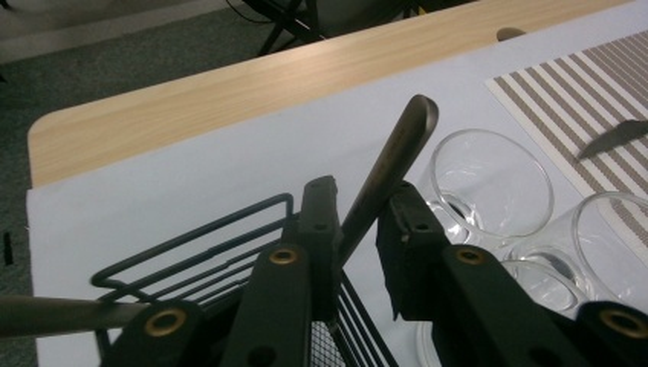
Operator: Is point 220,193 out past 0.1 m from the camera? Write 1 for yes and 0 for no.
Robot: 1
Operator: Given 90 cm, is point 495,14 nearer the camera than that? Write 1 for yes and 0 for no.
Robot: 1
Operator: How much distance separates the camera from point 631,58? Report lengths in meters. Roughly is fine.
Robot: 0.39
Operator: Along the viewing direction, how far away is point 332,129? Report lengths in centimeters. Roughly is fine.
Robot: 31
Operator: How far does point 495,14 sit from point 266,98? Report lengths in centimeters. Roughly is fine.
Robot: 34
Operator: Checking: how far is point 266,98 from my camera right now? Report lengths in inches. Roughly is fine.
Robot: 14
